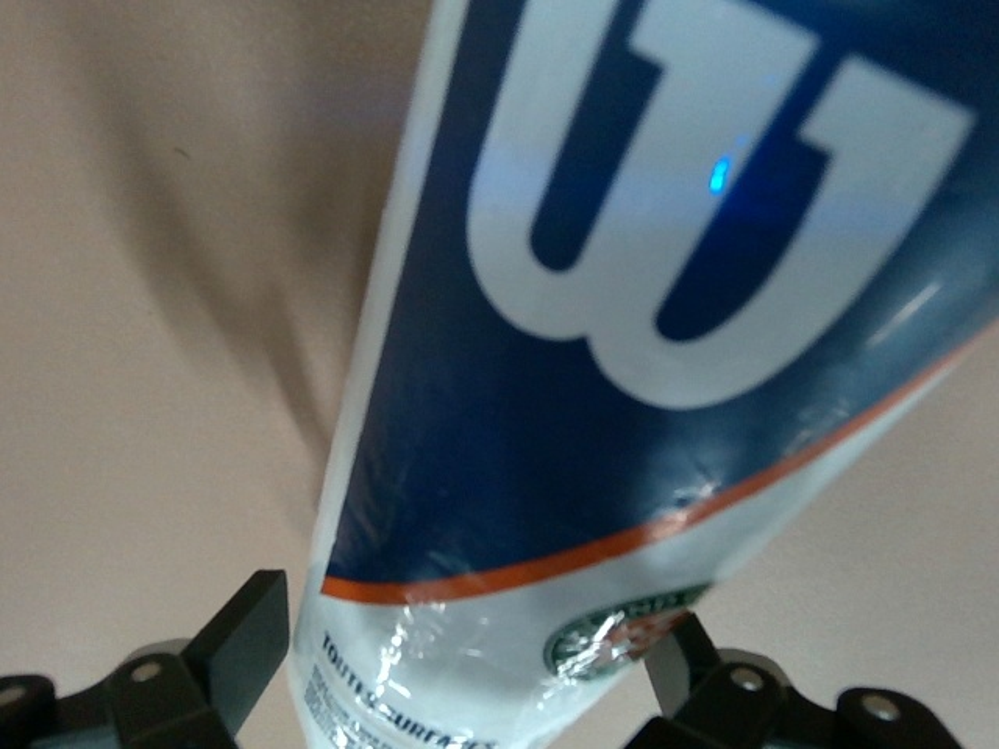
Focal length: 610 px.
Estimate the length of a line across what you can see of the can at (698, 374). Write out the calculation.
Real span ≈ 13.8 cm
Edges: (351, 374), (945, 374)
Apparent span = 945 - 351 = 594 px
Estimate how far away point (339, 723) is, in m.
0.14
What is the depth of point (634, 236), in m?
0.11
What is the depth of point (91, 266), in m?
0.13
